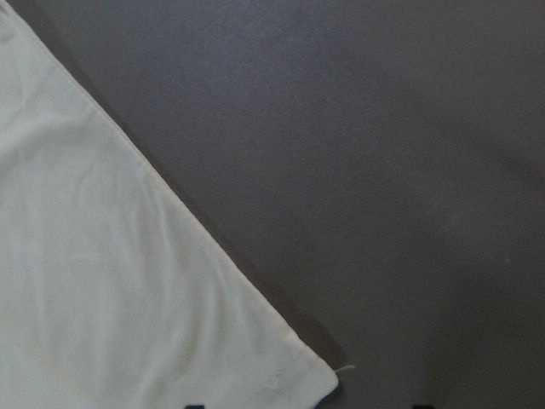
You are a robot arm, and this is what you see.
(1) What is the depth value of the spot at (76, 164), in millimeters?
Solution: I'd say 207 millimeters.
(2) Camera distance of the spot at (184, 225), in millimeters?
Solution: Its depth is about 188 millimeters.
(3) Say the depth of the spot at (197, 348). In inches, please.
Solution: The camera is 7.1 inches from the spot at (197, 348).
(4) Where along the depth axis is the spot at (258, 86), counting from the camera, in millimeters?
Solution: Estimated at 189 millimeters.
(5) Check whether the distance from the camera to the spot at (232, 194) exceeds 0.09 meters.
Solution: Yes
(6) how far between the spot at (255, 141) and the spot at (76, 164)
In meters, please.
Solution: About 0.098 meters, straight-line.
